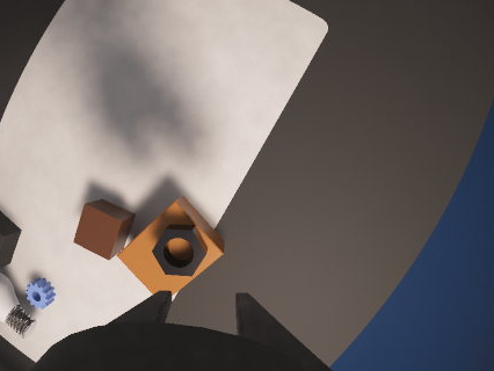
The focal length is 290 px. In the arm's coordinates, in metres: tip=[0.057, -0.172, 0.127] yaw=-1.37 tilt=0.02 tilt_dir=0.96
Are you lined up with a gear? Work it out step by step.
Gear: pixel (44, 292)
Going straight down, the gripper lands at: (211, 256)
Offset right in the picture ≈ -0.165 m
Offset up in the picture ≈ -0.054 m
Picture right, in the arm's axes = (cos(yaw), sin(yaw)) = (cos(-1.37), sin(-1.37)) = (0.199, -0.980)
Picture up, in the arm's axes = (-sin(yaw), cos(yaw)) = (0.980, 0.199)
Move = offset right × picture right + offset up × picture up = -0.165 × (0.199, -0.980) + (-0.054) × (0.980, 0.199) = (-0.086, 0.151) m
Goal = tip + move = (0.057, -0.172) + (-0.086, 0.151) = (-0.029, -0.021) m
Length of the move = √((-0.086)² + 0.151²) = 0.174 m
Lined up (within 0.02 m)? 0.174 ≥ 0.02, so no
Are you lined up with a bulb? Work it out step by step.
Bulb: pixel (0, 302)
Going straight down, the gripper lands at: (211, 256)
Offset right in the picture ≈ -0.210 m
Offset up in the picture ≈ -0.061 m
Picture right, in the arm's axes = (cos(yaw), sin(yaw)) = (cos(-1.37), sin(-1.37)) = (0.199, -0.980)
Picture up, in the arm's axes = (-sin(yaw), cos(yaw)) = (0.980, 0.199)
Move = offset right × picture right + offset up × picture up = -0.210 × (0.199, -0.980) + (-0.061) × (0.980, 0.199) = (-0.102, 0.194) m
Goal = tip + move = (0.057, -0.172) + (-0.102, 0.194) = (-0.045, 0.022) m
Length of the move = √((-0.102)² + 0.194²) = 0.219 m
Lined up (within 0.02 m)? 0.219 ≥ 0.02, so no
